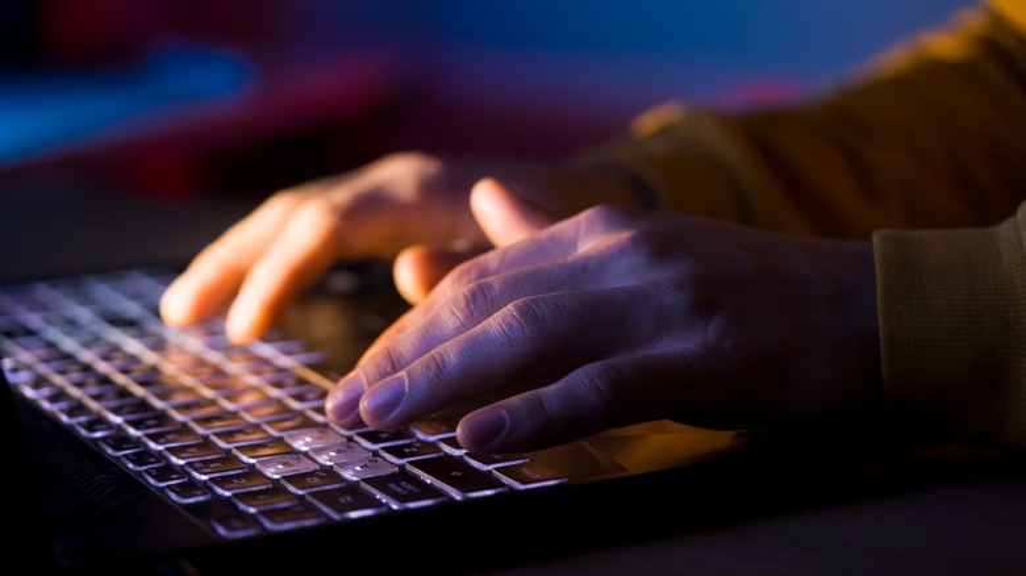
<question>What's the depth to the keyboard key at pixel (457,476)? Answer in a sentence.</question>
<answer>Seen from the camera, the keyboard key at pixel (457,476) lies at a depth of 16.5 inches.</answer>
